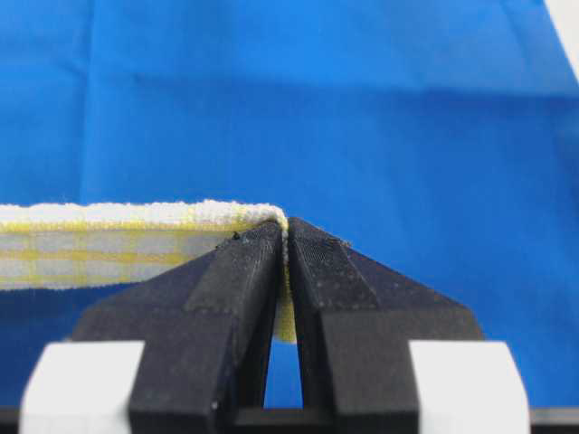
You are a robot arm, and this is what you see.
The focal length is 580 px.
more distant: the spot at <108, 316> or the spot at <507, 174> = the spot at <507, 174>
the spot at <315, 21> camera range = 14 in
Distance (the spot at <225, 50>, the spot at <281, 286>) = 8 in
